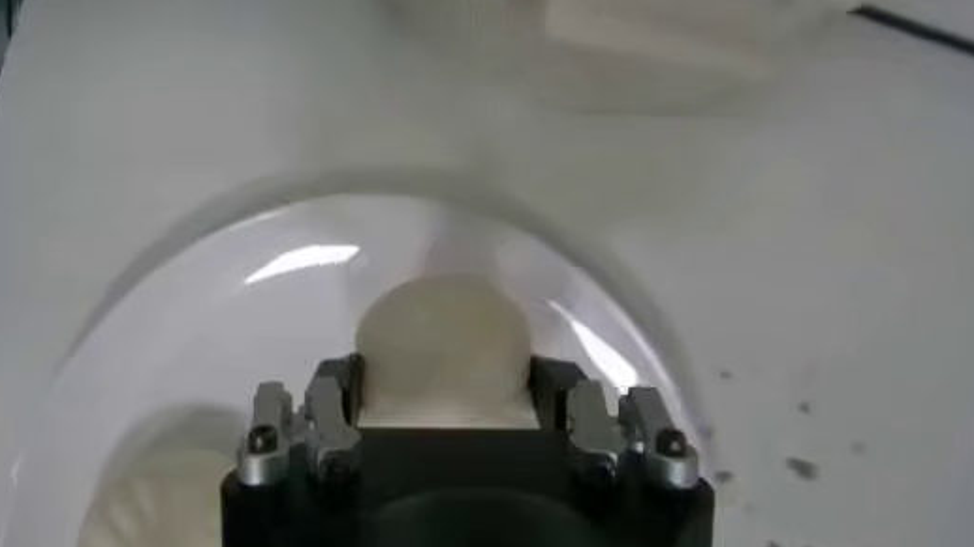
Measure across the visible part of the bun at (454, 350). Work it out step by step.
Physical span ~ 6.3 cm
Edge pixels: (358, 350), (531, 350)
Span in pixels = 531 - 358 = 173 px
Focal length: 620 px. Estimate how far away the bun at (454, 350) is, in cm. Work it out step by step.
Distance from the camera = focal length * physical span / span in pixels = 620 * 6.3 / 173 = 22.6 cm
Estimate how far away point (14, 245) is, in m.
0.31
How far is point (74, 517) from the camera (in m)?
0.28
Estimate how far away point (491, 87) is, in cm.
34.3
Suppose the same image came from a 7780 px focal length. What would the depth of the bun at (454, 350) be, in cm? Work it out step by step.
Distance from the camera = focal length * physical span / span in pixels = 7780 * 6.3 / 173 = 283.3 cm
